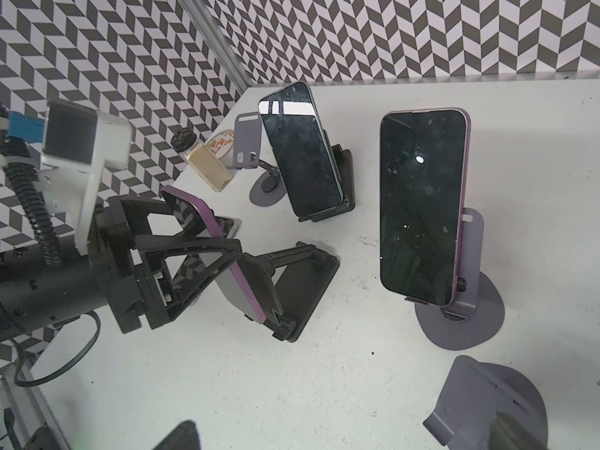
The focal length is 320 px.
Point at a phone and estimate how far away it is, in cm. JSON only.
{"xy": [423, 138], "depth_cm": 24.1}
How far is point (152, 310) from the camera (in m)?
0.240
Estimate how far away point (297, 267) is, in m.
0.436
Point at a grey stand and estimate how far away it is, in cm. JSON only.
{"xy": [456, 331], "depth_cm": 32.1}
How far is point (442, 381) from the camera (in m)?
0.306
